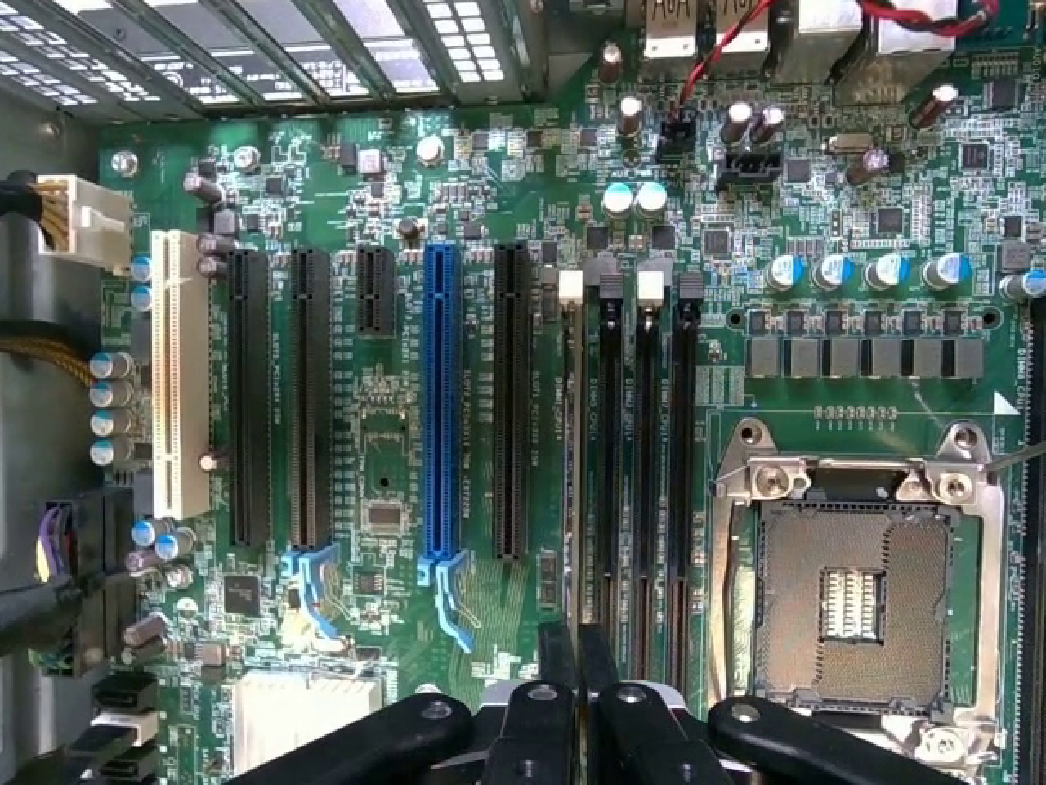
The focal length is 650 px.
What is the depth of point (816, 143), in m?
0.18
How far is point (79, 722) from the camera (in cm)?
20.5
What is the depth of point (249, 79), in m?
0.18
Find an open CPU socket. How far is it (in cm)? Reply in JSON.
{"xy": [850, 589], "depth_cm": 17.8}
